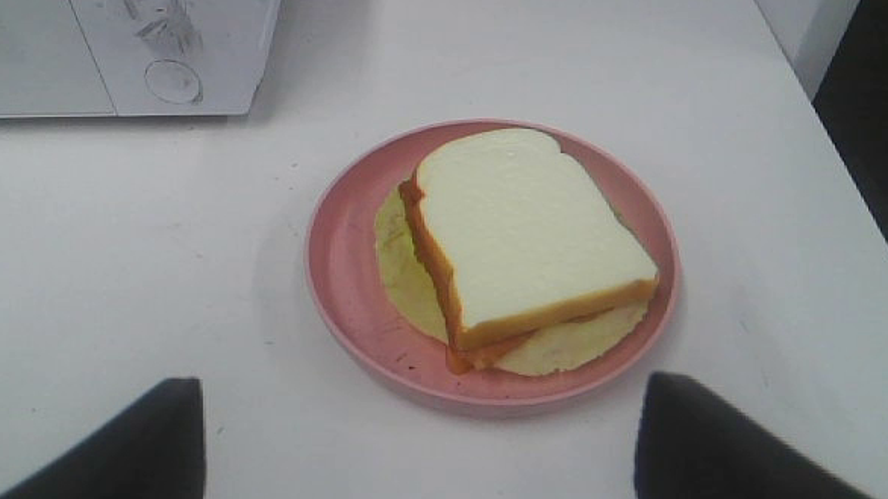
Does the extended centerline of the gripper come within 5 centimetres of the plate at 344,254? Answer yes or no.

no

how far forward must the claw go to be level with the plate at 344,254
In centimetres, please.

32.2 centimetres

